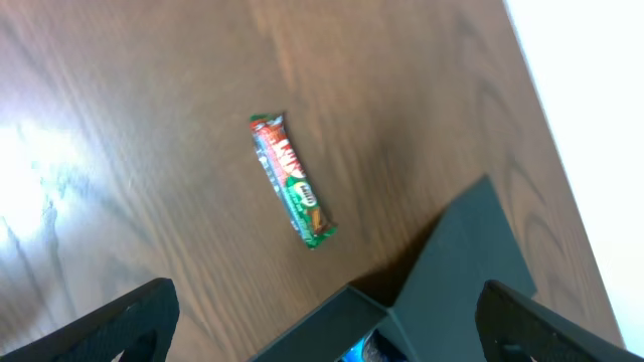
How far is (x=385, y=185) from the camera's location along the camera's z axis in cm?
37.5

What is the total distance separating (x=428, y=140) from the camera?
39.7cm

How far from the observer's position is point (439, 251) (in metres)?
0.364

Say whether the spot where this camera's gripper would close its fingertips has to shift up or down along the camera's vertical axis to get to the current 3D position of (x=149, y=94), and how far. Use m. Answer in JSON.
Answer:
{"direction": "up", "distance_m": 0.111}

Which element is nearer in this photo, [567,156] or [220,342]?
[220,342]

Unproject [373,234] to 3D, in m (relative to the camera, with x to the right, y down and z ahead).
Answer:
(0.055, 0.060, 0.369)

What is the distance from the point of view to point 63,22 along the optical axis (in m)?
0.260

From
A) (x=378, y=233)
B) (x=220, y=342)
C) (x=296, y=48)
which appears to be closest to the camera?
(x=220, y=342)

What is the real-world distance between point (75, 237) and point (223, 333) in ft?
0.499

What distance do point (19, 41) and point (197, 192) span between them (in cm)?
17.5

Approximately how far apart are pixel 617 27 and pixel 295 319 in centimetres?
49.2

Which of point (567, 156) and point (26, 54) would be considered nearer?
point (26, 54)

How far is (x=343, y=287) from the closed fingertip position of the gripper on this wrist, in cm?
27.1

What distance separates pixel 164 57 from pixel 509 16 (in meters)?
0.448

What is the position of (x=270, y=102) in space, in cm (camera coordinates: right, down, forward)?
(-5.4, -7.9, 32.4)

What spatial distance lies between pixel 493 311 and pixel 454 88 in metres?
0.380

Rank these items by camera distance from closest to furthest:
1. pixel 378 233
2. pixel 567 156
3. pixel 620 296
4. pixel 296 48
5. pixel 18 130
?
1. pixel 18 130
2. pixel 296 48
3. pixel 378 233
4. pixel 567 156
5. pixel 620 296

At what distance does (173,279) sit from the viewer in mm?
292

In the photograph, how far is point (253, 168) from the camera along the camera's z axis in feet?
1.044

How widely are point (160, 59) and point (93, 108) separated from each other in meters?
0.069

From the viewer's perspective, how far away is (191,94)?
0.974ft

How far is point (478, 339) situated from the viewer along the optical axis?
383 millimetres

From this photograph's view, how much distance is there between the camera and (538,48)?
0.448 m

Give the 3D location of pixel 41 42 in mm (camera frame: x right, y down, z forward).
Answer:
(-223, -110, 255)

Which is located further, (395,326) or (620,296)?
(620,296)

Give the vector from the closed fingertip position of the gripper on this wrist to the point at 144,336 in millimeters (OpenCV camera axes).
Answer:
(-44, 5, -14)

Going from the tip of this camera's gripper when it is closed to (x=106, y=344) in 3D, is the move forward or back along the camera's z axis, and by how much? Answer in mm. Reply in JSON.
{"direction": "back", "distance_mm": 28}
